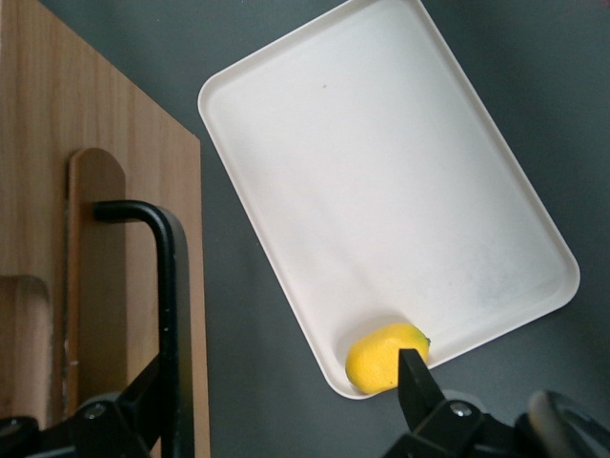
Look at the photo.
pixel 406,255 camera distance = 37.9 centimeters
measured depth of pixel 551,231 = 35.8 centimeters
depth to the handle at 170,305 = 12.8 centimeters
